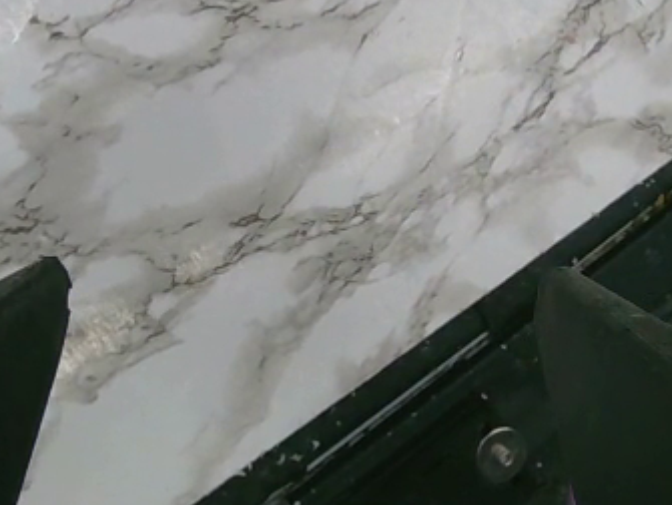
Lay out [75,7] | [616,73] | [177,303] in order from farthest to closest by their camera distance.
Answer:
[616,73] > [177,303] > [75,7]

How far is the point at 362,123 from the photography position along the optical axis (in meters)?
0.366

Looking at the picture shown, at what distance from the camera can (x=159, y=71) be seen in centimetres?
33.1

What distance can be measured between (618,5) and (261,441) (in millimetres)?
287

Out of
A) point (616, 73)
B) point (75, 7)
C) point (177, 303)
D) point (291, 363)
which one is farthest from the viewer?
point (616, 73)

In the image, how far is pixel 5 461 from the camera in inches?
4.97

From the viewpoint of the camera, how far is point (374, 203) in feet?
1.235

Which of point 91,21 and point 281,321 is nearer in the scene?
point 91,21

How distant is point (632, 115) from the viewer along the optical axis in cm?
41.8

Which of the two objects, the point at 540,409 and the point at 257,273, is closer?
the point at 257,273

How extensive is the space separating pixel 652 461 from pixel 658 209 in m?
0.370

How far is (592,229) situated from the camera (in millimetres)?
424

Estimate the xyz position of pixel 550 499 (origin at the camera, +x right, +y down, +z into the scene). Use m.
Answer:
(0.118, 0.136, 0.443)

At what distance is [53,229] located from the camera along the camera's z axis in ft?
1.081

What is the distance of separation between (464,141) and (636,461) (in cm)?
29.4

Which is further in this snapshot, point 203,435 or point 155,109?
point 203,435

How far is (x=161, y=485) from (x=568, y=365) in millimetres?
276

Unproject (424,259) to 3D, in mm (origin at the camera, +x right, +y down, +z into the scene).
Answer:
(44, 3, 391)

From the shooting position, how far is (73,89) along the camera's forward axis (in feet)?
1.052

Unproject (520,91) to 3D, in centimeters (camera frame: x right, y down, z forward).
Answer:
(9.3, -8.2, 39.2)

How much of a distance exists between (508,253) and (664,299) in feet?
0.363

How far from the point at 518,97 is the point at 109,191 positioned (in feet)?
0.670

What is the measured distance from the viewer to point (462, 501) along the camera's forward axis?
420mm
